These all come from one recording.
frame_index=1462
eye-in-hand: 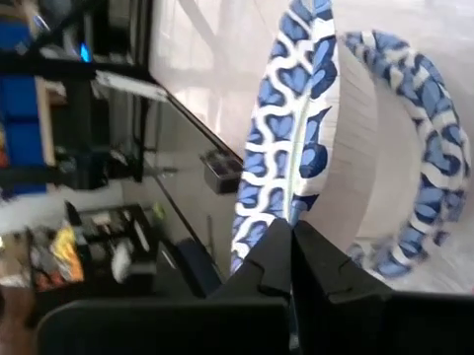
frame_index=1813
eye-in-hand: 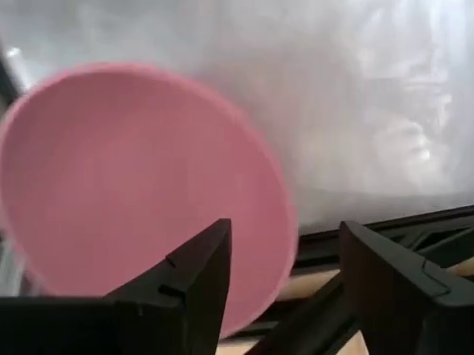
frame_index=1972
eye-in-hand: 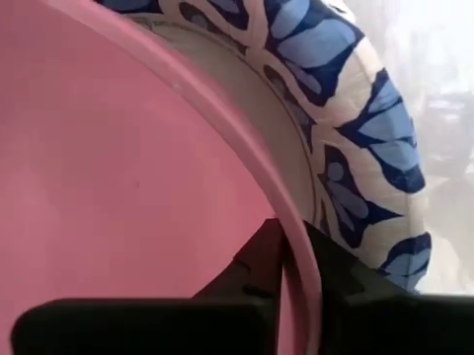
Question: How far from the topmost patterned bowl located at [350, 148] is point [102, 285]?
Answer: 12.5 centimetres

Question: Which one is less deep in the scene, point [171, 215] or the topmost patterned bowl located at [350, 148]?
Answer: the topmost patterned bowl located at [350, 148]

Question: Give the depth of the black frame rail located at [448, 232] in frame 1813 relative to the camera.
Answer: 16.3 centimetres

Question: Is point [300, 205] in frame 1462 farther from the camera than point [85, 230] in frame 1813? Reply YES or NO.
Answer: NO

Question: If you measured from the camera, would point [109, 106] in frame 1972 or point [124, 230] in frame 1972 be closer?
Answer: point [109, 106] in frame 1972

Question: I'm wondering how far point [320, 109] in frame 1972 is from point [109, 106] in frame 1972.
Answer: 7.6 centimetres

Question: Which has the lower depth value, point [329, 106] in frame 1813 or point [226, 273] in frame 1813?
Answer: point [226, 273] in frame 1813

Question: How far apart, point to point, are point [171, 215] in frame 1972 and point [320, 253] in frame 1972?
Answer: 7.3 centimetres

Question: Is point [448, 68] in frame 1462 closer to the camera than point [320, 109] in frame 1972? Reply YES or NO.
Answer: NO

